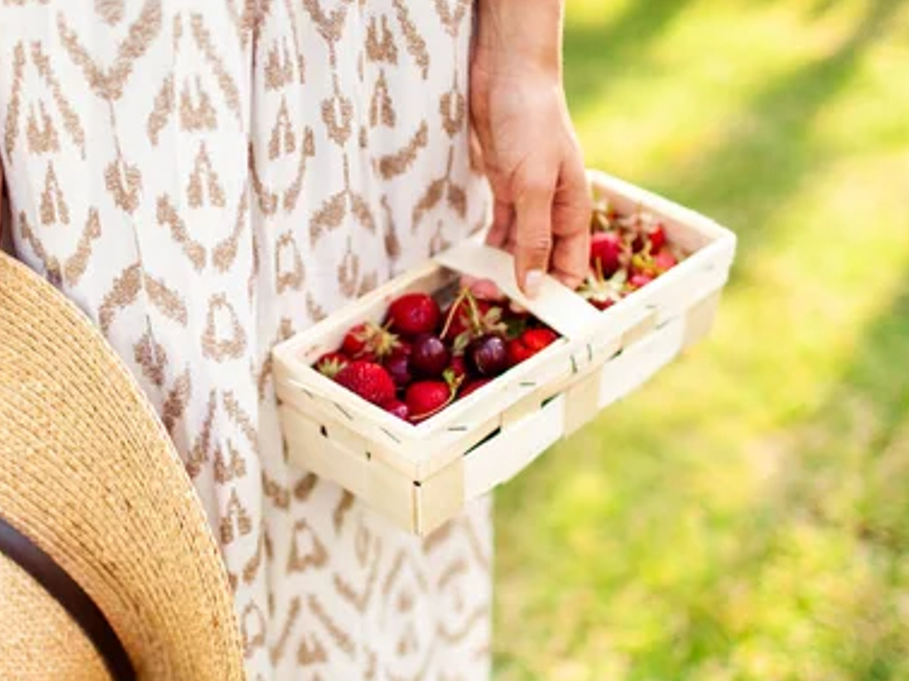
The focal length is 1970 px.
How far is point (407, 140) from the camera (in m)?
1.019
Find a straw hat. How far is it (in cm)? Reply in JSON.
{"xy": [37, 588], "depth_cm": 96.7}
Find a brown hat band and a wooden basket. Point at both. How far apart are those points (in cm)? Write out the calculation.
Brown hat band: pixel (22, 561), depth ≈ 97.0 cm
Wooden basket: pixel (518, 393), depth ≈ 98.0 cm
Offset across the image ≈ 25.8 cm
Depth offset = 98.0 - 97.0 = 1.0 cm
Total distance = √(offset across the image² + depth offset²) = √(25.8² + 1.0²) = 25.8 cm
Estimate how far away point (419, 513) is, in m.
0.964
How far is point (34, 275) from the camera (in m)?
0.922
